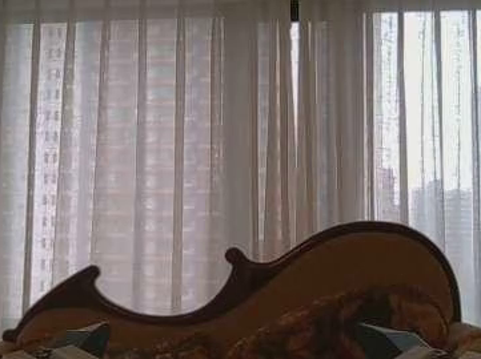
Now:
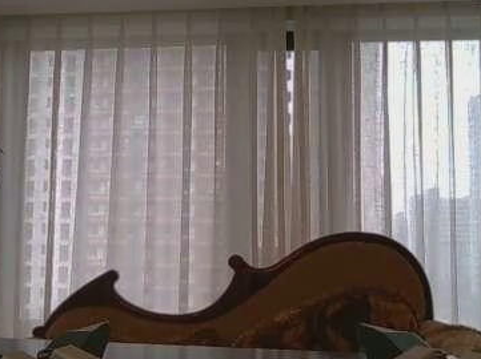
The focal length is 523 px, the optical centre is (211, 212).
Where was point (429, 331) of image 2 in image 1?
[462, 337]
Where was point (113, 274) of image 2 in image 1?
[94, 270]
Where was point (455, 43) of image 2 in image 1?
[479, 11]
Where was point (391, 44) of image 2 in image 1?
[407, 13]
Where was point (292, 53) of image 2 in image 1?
[297, 25]
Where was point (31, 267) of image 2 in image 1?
[10, 262]
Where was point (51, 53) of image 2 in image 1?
[29, 26]
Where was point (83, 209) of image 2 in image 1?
[66, 197]
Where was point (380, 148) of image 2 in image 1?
[395, 129]
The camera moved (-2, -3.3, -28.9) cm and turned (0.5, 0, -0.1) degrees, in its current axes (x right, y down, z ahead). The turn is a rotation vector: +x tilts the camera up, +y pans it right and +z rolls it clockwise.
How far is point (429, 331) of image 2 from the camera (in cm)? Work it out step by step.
Same point in image 1: (462, 337)
Lens distortion: small
Without the rotation = (462, 337) rotated by (-0.5, 0, 0.1) degrees = (462, 342)
Shift in x = 462 - 429 = 33 px
Pixels from centre = 462 - 211 = 251 px
Depth = (focal length · move right - pixels from centre · move ahead) / shift = (523 · (-2) - 251 · (-28.9)) / 33 = (-1046 - (-7253.9)) / 33 = 6207.9 / 33 = 188.1 cm
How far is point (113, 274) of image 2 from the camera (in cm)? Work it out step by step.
Same point in image 1: (94, 270)
Lens distortion: small
Without the rotation = (94, 270) rotated by (-0.5, 0, 0.1) degrees = (94, 274)
Shift in x = 94 - 113 = -19 px
Pixels from centre = 94 - 211 = -117 px
Depth = (focal length · move right - pixels from centre · move ahead) / shift = (523 · (-2) - (-117) · (-28.9)) / (-19) = (-1046 - 3381.3) / (-19) = -4427.3 / (-19) = 233.0 cm
